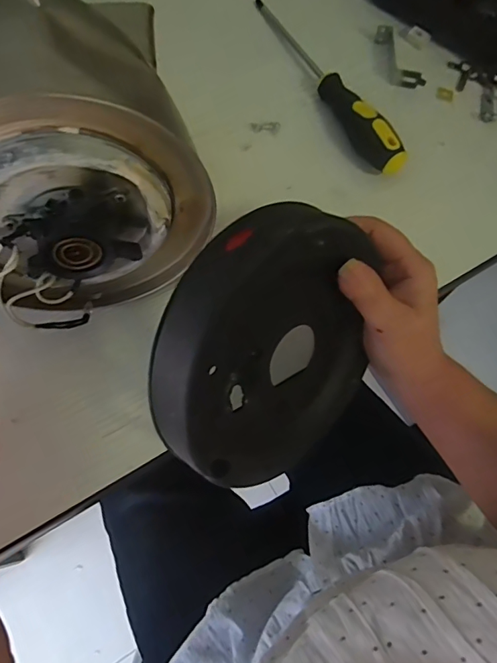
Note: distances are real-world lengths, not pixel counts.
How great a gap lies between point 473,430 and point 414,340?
0.326 ft

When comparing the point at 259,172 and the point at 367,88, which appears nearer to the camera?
the point at 259,172

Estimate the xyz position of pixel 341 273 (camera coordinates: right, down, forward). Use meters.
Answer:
(0.048, -0.030, 0.237)

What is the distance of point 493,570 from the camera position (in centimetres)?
24.6

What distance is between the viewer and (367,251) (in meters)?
0.249

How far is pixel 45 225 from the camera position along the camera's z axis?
243 mm

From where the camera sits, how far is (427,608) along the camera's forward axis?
0.236 m

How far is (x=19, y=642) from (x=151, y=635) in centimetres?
50.6

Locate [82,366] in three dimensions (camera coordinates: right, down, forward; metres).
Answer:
(-0.110, 0.023, 0.317)

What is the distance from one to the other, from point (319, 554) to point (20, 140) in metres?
0.433

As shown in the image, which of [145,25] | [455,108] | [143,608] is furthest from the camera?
[143,608]

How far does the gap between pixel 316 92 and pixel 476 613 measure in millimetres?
394

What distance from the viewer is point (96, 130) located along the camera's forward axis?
222mm

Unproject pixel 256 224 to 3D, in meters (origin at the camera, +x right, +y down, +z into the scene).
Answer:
(0.004, -0.047, 0.206)

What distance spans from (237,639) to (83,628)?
2.016 ft

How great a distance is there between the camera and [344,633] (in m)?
0.246

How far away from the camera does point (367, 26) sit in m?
0.441

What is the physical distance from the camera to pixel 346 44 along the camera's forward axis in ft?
1.443

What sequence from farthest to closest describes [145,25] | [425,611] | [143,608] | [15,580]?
1. [15,580]
2. [143,608]
3. [145,25]
4. [425,611]

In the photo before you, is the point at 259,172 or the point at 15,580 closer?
the point at 259,172

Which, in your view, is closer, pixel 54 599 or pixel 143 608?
pixel 143 608

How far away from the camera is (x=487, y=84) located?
0.420m

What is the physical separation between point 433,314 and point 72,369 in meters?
0.234
